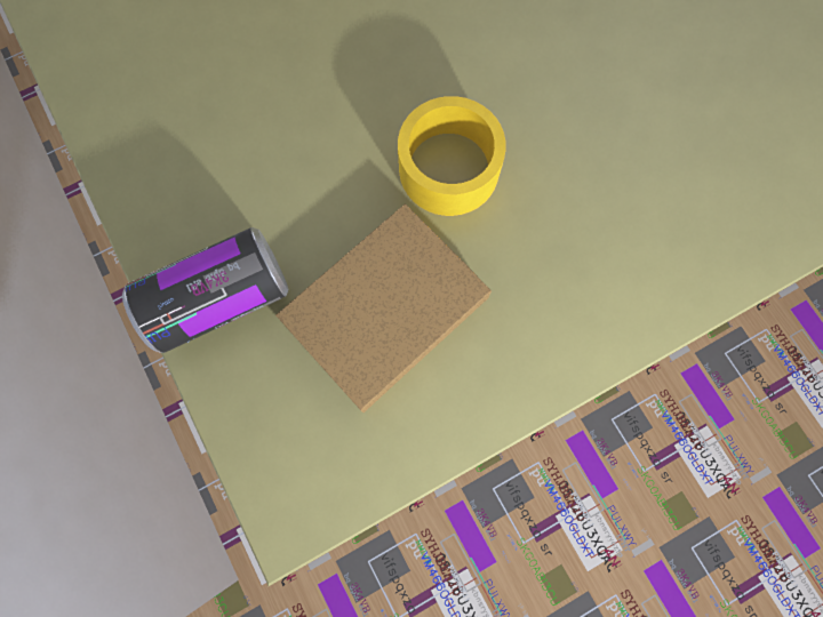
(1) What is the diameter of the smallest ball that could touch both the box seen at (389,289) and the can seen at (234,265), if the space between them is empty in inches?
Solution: 0.3 inches
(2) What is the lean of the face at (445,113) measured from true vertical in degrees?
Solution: 0°
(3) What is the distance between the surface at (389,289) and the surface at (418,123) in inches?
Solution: 6.1 inches
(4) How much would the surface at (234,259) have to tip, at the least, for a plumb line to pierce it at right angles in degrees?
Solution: 2°
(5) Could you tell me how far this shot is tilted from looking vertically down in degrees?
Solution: 14°
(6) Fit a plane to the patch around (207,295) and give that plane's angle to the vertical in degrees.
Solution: 62°
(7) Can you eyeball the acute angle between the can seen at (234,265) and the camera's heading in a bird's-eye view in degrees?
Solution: 66°
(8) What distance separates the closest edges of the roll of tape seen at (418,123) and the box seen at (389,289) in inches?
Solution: 0.6 inches
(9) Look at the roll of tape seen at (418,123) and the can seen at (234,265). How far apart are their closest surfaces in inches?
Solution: 5.4 inches
